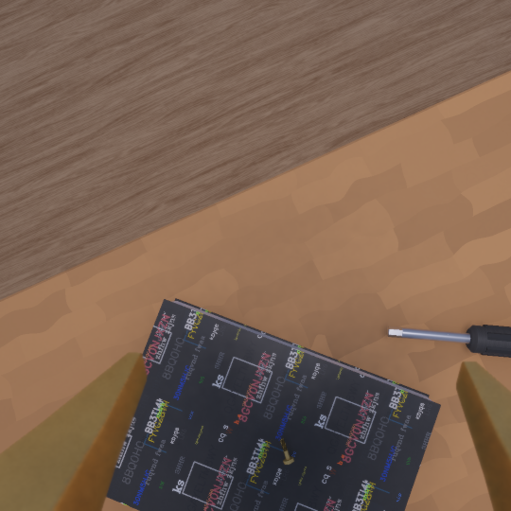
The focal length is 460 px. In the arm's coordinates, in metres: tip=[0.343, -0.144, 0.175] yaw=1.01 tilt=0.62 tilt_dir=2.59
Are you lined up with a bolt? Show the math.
Bolt: pixel (286, 453)
Going straight down, the gripper lands at: (302, 322)
Error right in the picture ~ -0.009 m
Error up in the picture ~ -0.085 m
Picture right, in the arm's axes = (cos(yaw), sin(yaw)) = (cos(1.01), sin(1.01)) = (0.532, 0.847)
Picture up, in the arm's axes = (-sin(yaw), cos(yaw)) = (-0.847, 0.532)
Move = error right * picture right + error up * picture up = -0.009 * (0.532, 0.847) + (-0.085) * (-0.847, 0.532) = (0.067, -0.053) m
Target = tip + move = (0.343, -0.144) + (0.067, -0.053) = (0.410, -0.197) m
Length of the move = sqrt(0.067**2 + (-0.053)**2) = 0.085 m
Lined up (within 0.02 m)? 0.085 >= 0.02, so no
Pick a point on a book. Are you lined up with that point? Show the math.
Book: pixel (243, 415)
Going straight down, the gripper lands at: (302, 322)
Error right in the picture ~ -0.039 m
Error up in the picture ~ -0.062 m
Picture right, in the arm's axes = (cos(yaw), sin(yaw)) = (cos(1.01), sin(1.01)) = (0.532, 0.847)
Picture up, in the arm's axes = (-sin(yaw), cos(yaw)) = (-0.847, 0.532)
Move = error right * picture right + error up * picture up = -0.039 * (0.532, 0.847) + (-0.062) * (-0.847, 0.532) = (0.032, -0.066) m
Target = tip + move = (0.343, -0.144) + (0.032, -0.066) = (0.375, -0.210) m
Length of the move = sqrt(0.032**2 + (-0.066)**2) = 0.073 m
Lined up (within 0.02 m)? 0.073 >= 0.02, so no
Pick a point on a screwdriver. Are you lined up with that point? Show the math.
Screwdriver: pixel (496, 341)
Going straight down, the gripper lands at: (302, 322)
Error right in the picture ~ 0.137 m
Error up in the picture ~ -0.009 m
Picture right, in the arm's axes = (cos(yaw), sin(yaw)) = (cos(1.01), sin(1.01)) = (0.532, 0.847)
Picture up, in the arm's axes = (-sin(yaw), cos(yaw)) = (-0.847, 0.532)
Move = error right * picture right + error up * picture up = 0.137 * (0.532, 0.847) + (-0.009) * (-0.847, 0.532) = (0.081, 0.111) m
Target = tip + move = (0.343, -0.144) + (0.081, 0.111) = (0.424, -0.033) m
Length of the move = sqrt(0.081**2 + 0.111**2) = 0.137 m
Lined up (within 0.02 m)? 0.137 >= 0.02, so no
